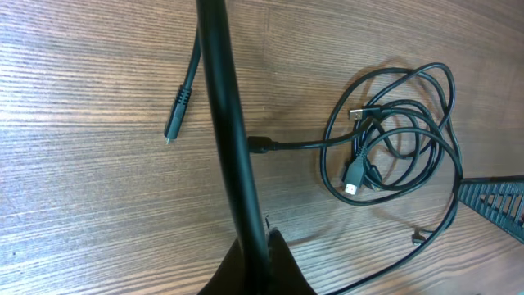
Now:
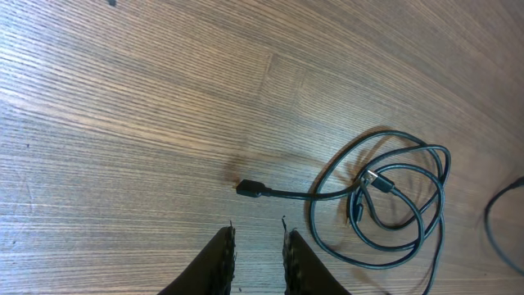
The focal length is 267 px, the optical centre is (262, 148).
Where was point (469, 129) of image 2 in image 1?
[469, 37]
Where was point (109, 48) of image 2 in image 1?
[41, 33]
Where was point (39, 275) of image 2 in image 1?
[51, 279]
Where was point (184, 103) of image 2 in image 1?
[144, 76]
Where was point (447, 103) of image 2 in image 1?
[438, 13]
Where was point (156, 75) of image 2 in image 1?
[104, 52]
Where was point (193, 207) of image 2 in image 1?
[186, 182]
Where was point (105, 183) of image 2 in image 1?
[86, 177]
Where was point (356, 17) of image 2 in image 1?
out of view
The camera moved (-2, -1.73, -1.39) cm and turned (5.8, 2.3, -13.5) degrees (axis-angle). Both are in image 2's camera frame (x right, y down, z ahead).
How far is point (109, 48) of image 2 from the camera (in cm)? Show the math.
Same point in image 1: (41, 33)
Lens distortion: small
Corrected for the turn = (41, 33) rotated by (-5.8, -2.3, 13.5) degrees = (63, 12)
Parallax in x = 63 - 109 = -46 px
Pixels from centre = 63 - 262 = -199 px
Depth = (focal length × move right - pixels from centre × move ahead) / parallax = (267 × (-2) - (-199) × (-1.39)) / (-46) = (-534 - 276.61) / (-46) = -810.61 / (-46) = 17.6 cm
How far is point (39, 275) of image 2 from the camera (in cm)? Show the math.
Same point in image 1: (51, 279)
Lens distortion: small
Corrected for the turn = (51, 279) rotated by (-5.8, -2.3, 13.5) degrees = (-8, 259)
Parallax in x = -8 - 39 = -47 px
Pixels from centre = -8 - 262 = -270 px
Depth = (focal length × move right - pixels from centre × move ahead) / parallax = (267 × (-2) - (-270) × (-1.39)) / (-47) = (-534 - 375.3) / (-47) = -909.3 / (-47) = 19.3 cm
